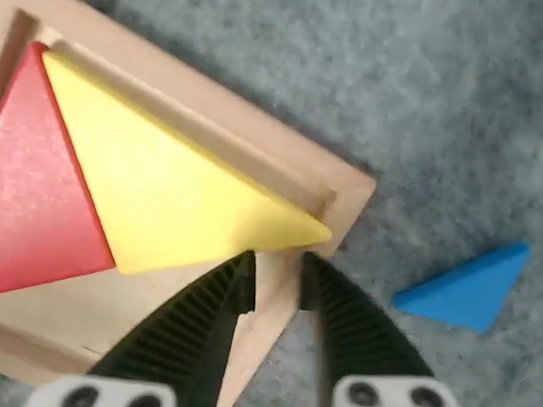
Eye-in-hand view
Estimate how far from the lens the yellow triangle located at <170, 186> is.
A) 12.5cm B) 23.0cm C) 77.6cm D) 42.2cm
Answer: A
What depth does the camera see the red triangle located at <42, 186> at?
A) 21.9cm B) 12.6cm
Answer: B
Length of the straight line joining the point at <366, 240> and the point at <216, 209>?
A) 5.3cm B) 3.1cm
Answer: A
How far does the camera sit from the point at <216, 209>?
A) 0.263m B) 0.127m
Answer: B
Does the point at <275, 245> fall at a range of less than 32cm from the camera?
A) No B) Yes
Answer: B
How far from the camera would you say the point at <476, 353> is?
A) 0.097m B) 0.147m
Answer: B
